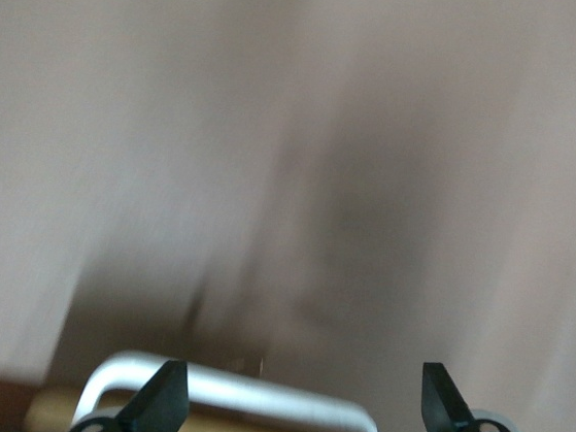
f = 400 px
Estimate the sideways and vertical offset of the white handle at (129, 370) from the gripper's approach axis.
4.2 inches left, then 1.2 inches down
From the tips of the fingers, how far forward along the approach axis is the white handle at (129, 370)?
Around 2.6 inches
